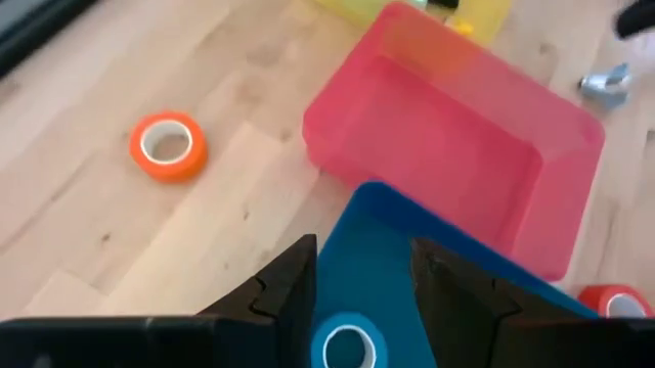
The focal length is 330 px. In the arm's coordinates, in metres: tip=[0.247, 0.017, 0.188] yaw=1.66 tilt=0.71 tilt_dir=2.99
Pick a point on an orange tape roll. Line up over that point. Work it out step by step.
Orange tape roll: at (160, 126)
Spot straight below the gripper: (297, 282)
Error right in the image ≈ -0.132 m
Error up in the image ≈ 0.134 m
Image right, in the arm's axes = (cos(yaw), sin(yaw)) = (cos(1.66), sin(1.66)) = (-0.089, 0.996)
Image up, in the arm's axes = (-sin(yaw), cos(yaw)) = (-0.996, -0.089)
Move = error right · image right + error up · image up = -0.132 · (-0.089, 0.996) + 0.134 · (-0.996, -0.089) = (-0.122, -0.143) m
New position = tip + move = (0.247, 0.017) + (-0.122, -0.143) = (0.125, -0.126) m
Length of the move = √((-0.122)² + (-0.143)²) = 0.188 m
Already lined up (within 0.02 m)? 0.188 ≥ 0.02, so no
